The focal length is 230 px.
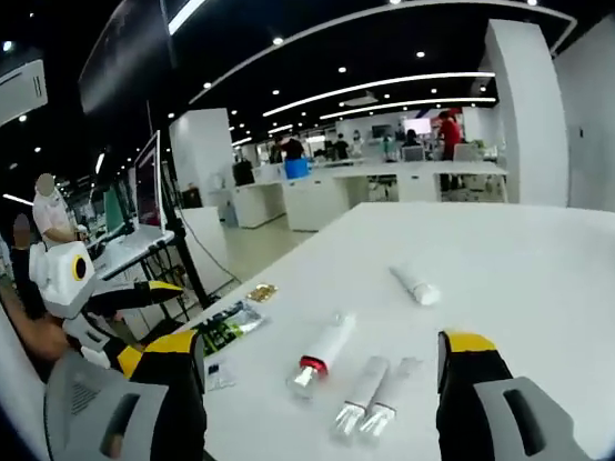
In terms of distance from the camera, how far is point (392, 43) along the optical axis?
104.36 inches

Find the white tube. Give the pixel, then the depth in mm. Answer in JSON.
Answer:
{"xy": [415, 286], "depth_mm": 420}

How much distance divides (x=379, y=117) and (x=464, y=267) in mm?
5700

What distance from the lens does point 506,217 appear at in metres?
0.658

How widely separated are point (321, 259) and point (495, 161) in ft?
15.729

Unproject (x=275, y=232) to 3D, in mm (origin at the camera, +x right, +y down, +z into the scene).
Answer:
(-470, 32, 3471)

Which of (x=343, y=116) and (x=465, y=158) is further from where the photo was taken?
(x=343, y=116)

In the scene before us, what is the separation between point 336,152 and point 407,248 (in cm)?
493.1

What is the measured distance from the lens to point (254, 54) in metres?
2.696

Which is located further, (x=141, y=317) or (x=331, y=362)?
(x=141, y=317)

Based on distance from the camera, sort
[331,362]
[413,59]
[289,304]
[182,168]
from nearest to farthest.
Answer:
[331,362] → [289,304] → [413,59] → [182,168]

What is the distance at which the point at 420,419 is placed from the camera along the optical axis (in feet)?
0.603

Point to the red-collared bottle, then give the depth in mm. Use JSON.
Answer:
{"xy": [321, 351], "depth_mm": 293}

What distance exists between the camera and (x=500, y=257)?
445 millimetres

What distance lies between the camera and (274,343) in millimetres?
373

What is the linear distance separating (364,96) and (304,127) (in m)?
1.739

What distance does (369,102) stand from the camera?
5.086 m

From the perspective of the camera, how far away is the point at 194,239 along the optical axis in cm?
186.9

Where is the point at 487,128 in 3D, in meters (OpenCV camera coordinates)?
(4.430, -2.572, 4.138)
